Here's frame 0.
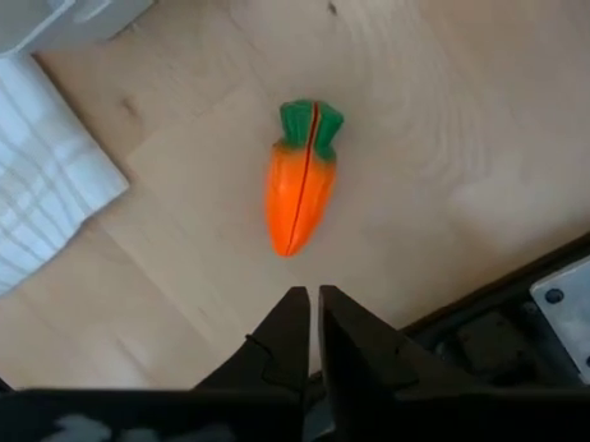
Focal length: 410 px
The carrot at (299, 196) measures 3.5 cm across.
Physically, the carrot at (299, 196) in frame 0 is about 8.5 cm in length.
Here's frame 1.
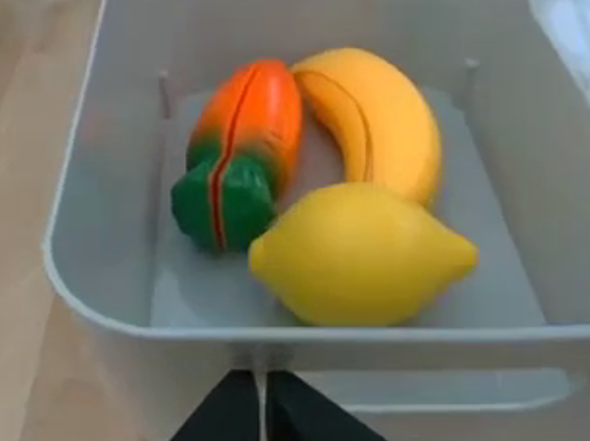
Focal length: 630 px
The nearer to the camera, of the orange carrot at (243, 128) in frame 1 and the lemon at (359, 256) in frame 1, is the lemon.
